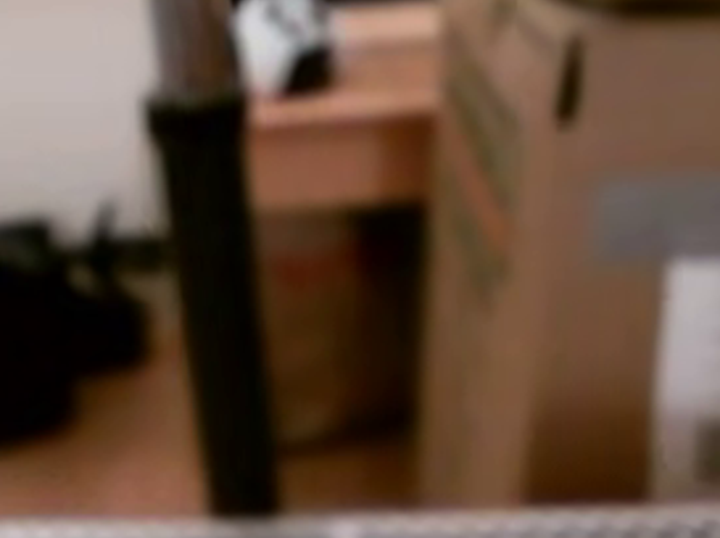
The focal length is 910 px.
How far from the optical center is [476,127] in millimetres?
568

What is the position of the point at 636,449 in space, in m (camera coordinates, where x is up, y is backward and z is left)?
(-0.091, -0.499, -0.135)

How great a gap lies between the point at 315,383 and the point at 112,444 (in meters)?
0.293

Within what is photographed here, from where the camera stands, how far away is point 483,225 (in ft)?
1.817

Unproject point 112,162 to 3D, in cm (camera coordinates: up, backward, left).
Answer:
(15.4, -127.3, 35.0)

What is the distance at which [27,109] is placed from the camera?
3.990 feet

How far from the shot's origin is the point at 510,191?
0.495 meters

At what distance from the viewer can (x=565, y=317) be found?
1.507ft

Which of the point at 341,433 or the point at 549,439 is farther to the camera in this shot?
the point at 341,433

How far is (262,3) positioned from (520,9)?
0.673m

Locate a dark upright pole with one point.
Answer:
[193,146]

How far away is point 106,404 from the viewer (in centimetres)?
130.1

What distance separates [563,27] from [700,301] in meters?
0.141

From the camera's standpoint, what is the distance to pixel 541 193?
1.454ft

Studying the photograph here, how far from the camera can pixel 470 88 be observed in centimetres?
58.4
